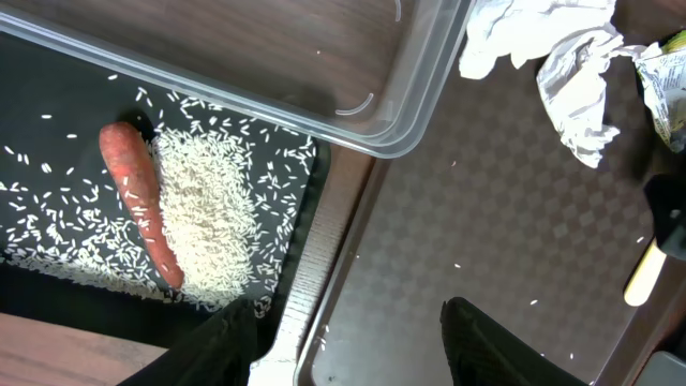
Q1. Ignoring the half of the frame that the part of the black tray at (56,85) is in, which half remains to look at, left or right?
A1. right

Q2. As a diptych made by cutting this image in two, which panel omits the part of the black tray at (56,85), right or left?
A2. right

